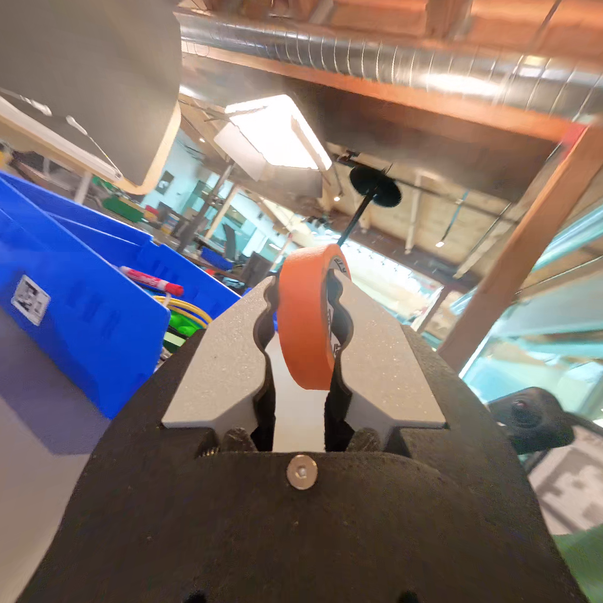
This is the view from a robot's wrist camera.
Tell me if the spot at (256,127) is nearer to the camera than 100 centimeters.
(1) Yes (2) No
1
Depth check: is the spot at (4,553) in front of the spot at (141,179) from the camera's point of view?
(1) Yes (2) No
1
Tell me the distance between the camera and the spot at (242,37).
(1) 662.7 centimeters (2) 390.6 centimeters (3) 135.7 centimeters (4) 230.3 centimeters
4
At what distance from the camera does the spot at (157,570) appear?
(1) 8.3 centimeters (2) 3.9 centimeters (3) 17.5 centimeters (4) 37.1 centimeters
2
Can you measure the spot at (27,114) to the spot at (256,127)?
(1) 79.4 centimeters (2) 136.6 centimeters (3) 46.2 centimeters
3
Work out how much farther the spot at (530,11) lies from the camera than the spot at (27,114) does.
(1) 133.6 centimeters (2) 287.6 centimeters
1
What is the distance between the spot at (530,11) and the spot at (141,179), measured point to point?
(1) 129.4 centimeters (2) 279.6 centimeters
2
